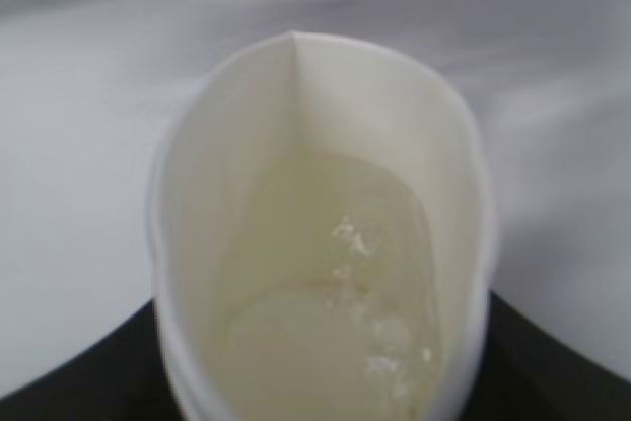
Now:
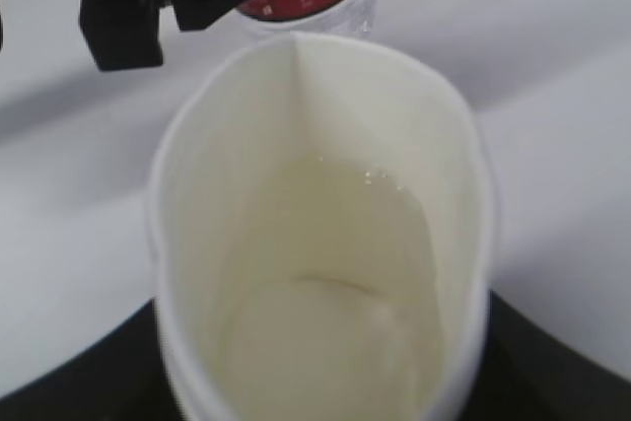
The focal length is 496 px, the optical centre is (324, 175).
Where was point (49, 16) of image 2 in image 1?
out of view
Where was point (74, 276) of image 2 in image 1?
[149, 147]
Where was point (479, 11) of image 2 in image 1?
out of view
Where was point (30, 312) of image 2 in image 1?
[105, 174]
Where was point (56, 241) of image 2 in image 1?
[132, 111]
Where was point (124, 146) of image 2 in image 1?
[205, 27]
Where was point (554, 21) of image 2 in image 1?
out of view
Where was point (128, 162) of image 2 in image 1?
[209, 44]
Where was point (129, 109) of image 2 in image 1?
out of view
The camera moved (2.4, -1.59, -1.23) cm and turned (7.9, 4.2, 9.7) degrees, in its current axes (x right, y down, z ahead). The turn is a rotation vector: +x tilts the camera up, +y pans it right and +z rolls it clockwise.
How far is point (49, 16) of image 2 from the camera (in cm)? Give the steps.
Same point in image 1: out of view, so can't triangulate
Estimated depth ≈ 53.3 cm
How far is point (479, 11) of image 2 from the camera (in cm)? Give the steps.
Same point in image 1: out of view, so can't triangulate
Estimated depth ≈ 37.5 cm
